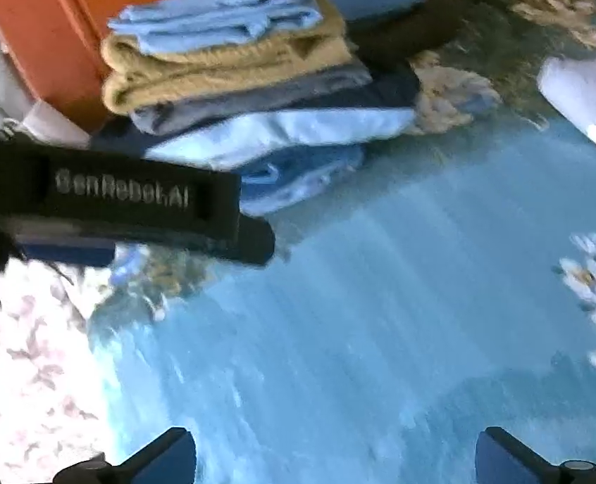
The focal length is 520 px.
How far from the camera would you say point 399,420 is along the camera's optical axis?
1.348 ft

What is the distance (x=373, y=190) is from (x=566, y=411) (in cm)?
36.1

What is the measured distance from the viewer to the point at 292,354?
0.495 meters

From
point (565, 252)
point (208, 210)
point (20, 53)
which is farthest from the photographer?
point (20, 53)

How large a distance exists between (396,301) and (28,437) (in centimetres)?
61.9

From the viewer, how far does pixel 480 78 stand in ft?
2.533

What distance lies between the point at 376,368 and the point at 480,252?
0.168 metres

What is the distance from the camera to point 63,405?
0.730m

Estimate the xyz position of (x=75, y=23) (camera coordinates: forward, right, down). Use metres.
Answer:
(0.836, -0.400, -0.404)

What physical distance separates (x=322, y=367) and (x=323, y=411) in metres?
0.046

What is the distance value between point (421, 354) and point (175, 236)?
369 millimetres

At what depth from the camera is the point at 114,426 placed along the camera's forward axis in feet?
1.643

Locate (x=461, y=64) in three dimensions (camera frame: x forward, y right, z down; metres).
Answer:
(0.816, 0.262, -0.303)

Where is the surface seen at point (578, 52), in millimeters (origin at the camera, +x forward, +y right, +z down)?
(759, 456, -336)

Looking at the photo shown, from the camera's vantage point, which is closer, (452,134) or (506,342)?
(506,342)

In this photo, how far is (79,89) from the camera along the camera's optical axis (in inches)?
35.86

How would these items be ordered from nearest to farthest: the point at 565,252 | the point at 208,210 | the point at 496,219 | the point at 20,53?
the point at 208,210, the point at 565,252, the point at 496,219, the point at 20,53

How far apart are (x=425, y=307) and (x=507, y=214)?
0.507 feet

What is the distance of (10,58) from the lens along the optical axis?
917 mm

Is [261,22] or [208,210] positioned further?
[261,22]

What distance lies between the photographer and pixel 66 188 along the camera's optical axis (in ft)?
0.352

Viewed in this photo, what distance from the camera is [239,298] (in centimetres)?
57.1

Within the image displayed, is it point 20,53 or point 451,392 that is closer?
point 451,392
